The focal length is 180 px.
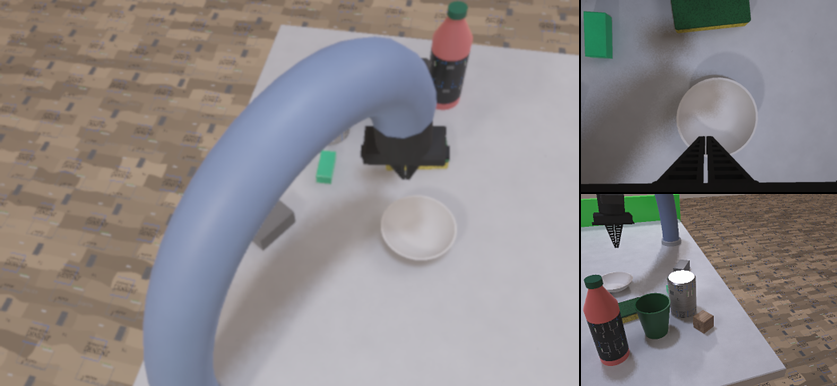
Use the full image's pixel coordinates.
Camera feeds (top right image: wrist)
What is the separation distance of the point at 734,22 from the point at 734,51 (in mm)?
42

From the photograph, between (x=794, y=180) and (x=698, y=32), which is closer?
(x=698, y=32)

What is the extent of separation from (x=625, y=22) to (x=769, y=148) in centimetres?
28.5

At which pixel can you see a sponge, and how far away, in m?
(709, 14), 0.239 m

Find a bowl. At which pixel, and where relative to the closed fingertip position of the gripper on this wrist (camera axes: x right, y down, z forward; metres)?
[718, 114], offset (0.016, -0.006, 0.136)

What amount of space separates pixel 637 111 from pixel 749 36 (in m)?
0.199

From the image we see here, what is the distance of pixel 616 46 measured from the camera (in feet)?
0.834

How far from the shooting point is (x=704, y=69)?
0.270m

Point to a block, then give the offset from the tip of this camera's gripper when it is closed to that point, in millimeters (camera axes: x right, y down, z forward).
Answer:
[598,35], offset (-136, -109, 91)

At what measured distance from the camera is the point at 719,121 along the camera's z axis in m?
0.277

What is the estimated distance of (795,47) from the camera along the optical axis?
0.923ft

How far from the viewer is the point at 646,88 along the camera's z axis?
265 mm

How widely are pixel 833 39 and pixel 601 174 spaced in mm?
407

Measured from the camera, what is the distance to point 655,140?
274 mm

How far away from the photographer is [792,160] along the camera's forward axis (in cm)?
30.1

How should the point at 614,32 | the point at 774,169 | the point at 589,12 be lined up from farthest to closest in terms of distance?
the point at 774,169 → the point at 614,32 → the point at 589,12

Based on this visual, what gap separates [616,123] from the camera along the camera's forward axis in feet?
0.871

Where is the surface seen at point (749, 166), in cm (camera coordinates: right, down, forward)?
(6.4, 11.2, 29.4)

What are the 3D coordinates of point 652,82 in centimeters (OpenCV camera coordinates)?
(-8.1, -1.9, 26.5)

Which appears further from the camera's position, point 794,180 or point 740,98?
point 794,180
